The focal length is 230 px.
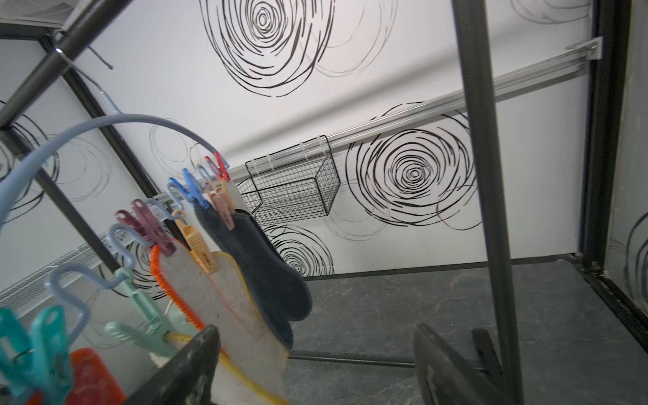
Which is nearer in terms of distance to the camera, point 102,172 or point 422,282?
point 422,282

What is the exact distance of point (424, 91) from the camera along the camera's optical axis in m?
0.483

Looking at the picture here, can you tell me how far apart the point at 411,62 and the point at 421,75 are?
0.032 meters

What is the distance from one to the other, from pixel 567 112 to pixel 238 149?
0.760 m

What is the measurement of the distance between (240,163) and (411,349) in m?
0.634

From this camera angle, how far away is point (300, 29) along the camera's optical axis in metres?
0.486

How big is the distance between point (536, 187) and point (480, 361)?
14.56 inches

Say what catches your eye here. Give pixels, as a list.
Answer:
- hanger [115,120]

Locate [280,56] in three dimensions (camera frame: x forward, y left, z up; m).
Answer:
(0.522, 0.084, 0.312)

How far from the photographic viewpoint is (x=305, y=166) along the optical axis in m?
0.616

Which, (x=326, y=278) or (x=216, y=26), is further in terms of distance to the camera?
(x=326, y=278)

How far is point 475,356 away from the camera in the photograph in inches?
16.19

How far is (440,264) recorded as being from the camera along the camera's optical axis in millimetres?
638

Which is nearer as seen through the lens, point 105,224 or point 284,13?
point 284,13

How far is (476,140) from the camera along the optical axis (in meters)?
0.158

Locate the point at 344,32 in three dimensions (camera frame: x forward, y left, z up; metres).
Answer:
(0.468, -0.056, 0.327)

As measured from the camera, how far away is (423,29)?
0.432 meters

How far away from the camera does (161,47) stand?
0.595 meters
